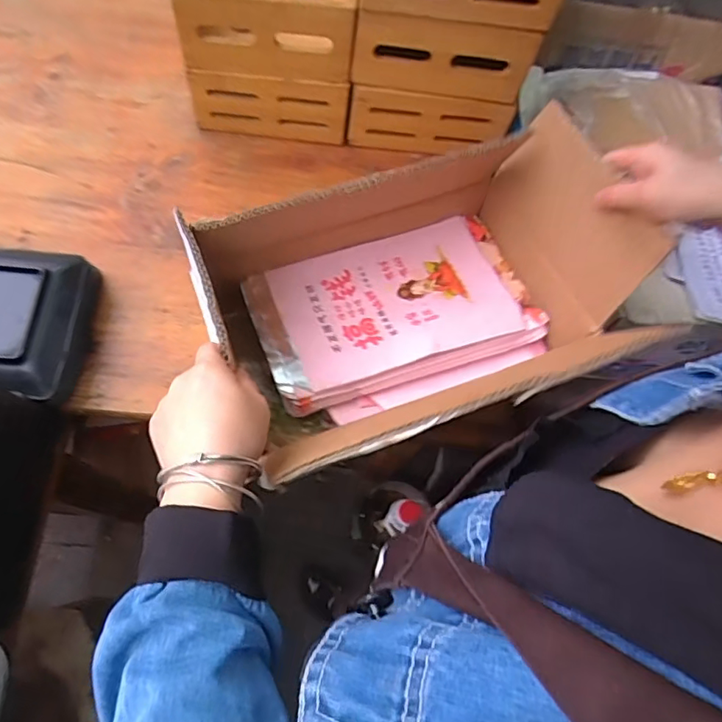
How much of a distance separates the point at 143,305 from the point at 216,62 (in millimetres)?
316

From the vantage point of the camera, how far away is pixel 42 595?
1152 mm

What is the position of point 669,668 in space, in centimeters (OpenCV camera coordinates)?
(7.6, 7.6, 14.4)

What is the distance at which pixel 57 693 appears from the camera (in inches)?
33.96

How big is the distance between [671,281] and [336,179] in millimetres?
416

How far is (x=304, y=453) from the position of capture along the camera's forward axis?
446mm

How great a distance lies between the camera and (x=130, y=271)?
0.637 m

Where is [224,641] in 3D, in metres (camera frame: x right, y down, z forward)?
(-0.069, 0.141, 0.271)

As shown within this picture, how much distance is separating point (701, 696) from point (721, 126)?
82.6cm

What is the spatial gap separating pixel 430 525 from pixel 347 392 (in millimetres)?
270

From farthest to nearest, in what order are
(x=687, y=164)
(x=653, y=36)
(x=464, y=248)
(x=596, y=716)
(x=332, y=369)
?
(x=653, y=36), (x=464, y=248), (x=332, y=369), (x=687, y=164), (x=596, y=716)

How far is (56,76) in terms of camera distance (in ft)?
2.423

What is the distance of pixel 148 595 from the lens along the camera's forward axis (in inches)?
10.90

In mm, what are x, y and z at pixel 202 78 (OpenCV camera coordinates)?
(-204, -363, 665)

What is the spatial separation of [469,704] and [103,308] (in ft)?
1.936

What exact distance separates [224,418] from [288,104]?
20.27 inches

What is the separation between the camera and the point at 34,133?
0.702m

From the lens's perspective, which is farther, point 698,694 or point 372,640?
point 372,640

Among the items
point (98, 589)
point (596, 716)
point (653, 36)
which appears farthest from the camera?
point (98, 589)

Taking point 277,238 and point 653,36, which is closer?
point 277,238

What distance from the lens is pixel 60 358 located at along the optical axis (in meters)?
0.548

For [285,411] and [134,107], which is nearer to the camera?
[285,411]

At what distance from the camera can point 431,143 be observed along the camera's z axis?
735 mm
